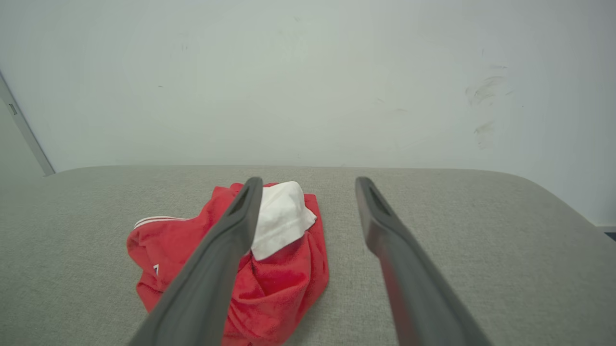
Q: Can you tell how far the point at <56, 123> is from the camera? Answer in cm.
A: 77.7
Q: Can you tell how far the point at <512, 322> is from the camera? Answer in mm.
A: 190
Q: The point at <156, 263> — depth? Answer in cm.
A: 18.7
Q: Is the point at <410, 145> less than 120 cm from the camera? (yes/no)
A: yes
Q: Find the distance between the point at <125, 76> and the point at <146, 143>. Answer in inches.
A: 8.2
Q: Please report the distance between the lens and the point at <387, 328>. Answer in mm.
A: 194
